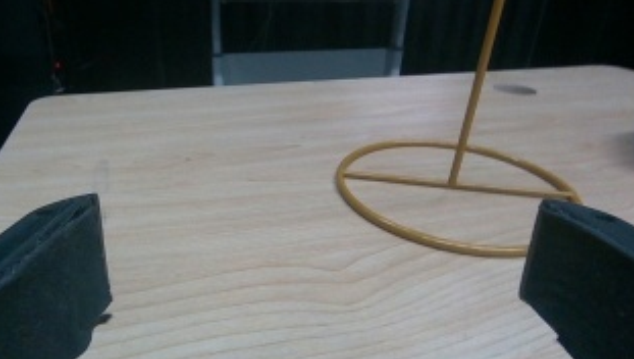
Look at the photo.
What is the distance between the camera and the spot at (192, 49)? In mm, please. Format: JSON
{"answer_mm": 1661}
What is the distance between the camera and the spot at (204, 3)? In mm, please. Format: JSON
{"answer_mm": 1626}
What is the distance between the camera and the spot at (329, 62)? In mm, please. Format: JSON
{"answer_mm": 1885}
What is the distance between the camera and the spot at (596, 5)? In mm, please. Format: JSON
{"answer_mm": 1419}
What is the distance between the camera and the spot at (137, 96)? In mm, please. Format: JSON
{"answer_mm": 476}
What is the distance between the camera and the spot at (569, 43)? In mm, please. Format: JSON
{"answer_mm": 1495}
